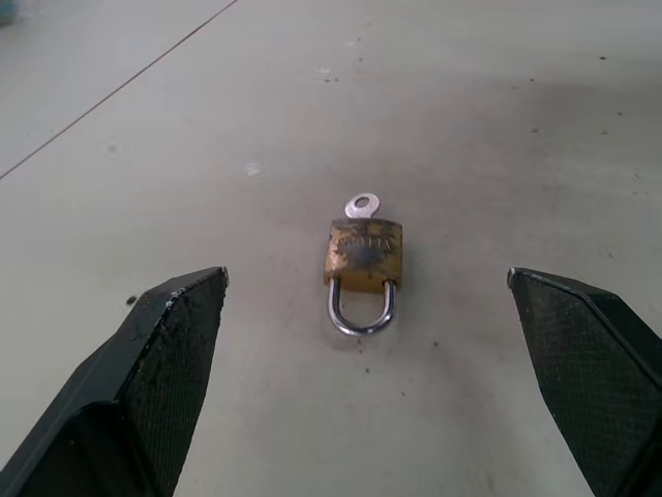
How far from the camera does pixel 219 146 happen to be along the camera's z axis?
0.17 meters

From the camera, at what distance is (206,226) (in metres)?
0.14

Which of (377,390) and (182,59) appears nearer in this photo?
(377,390)

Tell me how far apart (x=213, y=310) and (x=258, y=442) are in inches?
1.25

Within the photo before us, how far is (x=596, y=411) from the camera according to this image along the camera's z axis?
69 millimetres

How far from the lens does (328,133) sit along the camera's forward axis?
0.18 metres

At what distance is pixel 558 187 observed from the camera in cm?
15.3

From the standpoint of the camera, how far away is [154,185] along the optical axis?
159 millimetres

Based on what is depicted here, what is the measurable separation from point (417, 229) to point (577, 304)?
0.07 metres

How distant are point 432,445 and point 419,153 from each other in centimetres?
11.3

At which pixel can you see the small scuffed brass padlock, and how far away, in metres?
(363, 252), 0.125 metres

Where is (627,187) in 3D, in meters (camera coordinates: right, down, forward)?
(0.111, -0.023, 0.151)

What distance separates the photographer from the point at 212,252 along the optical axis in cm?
13.6

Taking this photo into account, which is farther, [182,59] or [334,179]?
[182,59]

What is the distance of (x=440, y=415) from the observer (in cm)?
9.9

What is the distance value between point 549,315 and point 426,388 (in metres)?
0.04

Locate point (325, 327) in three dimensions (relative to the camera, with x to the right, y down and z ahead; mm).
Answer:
(-2, 22, 117)

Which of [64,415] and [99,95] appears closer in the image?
[64,415]
